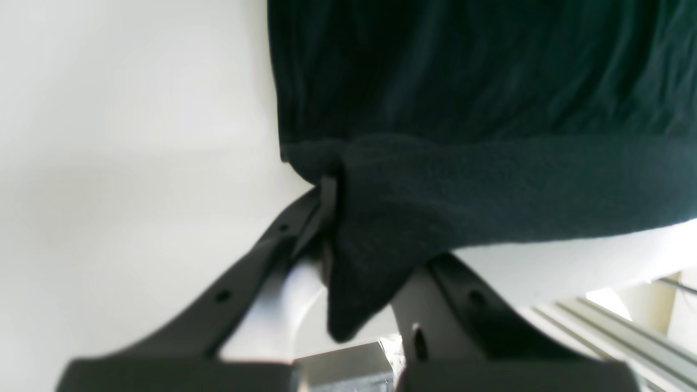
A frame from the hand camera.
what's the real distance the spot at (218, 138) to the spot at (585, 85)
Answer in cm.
23.6
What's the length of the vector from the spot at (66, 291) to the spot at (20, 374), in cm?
6.3
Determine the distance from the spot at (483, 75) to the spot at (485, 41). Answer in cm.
1.9
